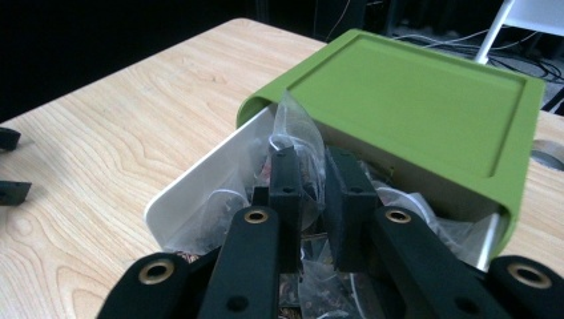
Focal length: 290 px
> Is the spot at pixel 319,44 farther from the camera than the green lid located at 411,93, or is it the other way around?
the spot at pixel 319,44
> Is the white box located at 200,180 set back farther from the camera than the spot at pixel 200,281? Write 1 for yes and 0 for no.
1
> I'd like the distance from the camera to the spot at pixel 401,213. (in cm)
7.3 cm
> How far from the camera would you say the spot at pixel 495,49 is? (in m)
1.644 m
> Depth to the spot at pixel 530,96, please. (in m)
0.169 m
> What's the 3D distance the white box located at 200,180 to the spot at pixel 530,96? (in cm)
19.7 cm
